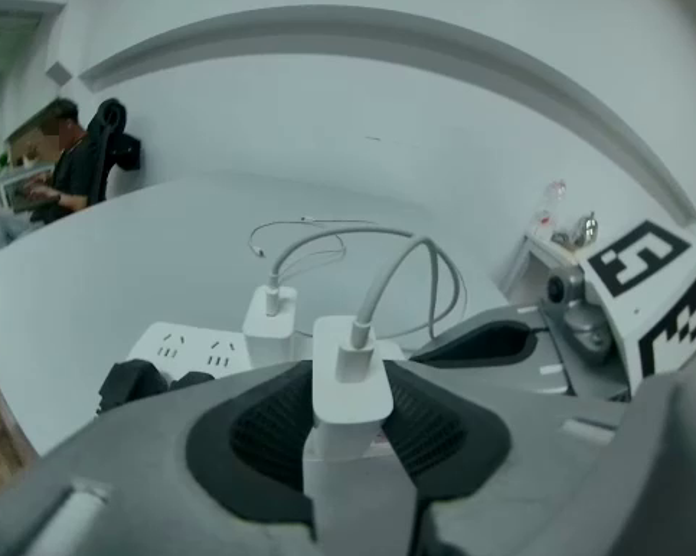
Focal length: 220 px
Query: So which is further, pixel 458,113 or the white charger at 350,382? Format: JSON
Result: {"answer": "pixel 458,113"}
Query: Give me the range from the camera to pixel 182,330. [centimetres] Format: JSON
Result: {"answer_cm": 15.9}
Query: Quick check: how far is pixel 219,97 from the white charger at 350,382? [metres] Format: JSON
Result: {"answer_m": 1.405}
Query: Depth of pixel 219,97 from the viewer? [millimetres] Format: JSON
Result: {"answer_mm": 821}
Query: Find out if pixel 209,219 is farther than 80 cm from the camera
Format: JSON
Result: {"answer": false}
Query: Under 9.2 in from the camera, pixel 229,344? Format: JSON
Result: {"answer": true}
